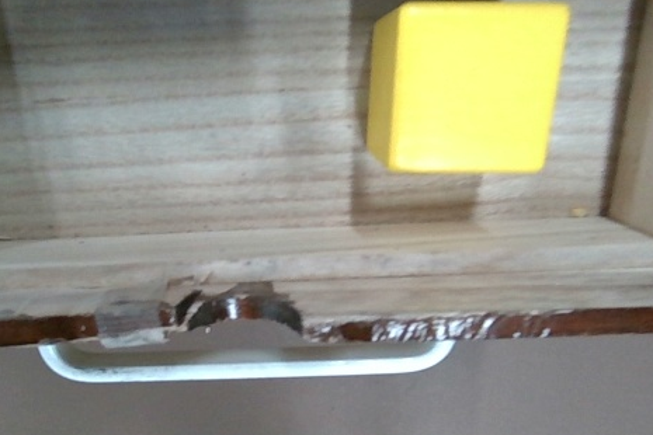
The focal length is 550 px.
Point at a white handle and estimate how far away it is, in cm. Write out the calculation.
Pixel: (65, 359)
Edge pixels: (45, 362), (440, 361)
Size in pixels = √((440 − 45)² + (362 − 361)²) = 395 px
Actual size ≈ 15.6 cm
Depth = focal length × actual size / size in pixels = 550 × 15.6 / 395 = 21.7 cm
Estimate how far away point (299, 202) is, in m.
0.223
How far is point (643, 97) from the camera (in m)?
0.197
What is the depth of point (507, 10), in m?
0.154
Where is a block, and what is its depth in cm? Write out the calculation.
Pixel: (465, 73)
Edge pixels: (466, 173), (469, 2)
Size in pixels = √((469 − 466)² + (173 − 2)²) = 171 px
Actual size ≈ 4.9 cm
Depth = focal length × actual size / size in pixels = 550 × 4.9 / 171 = 15.8 cm
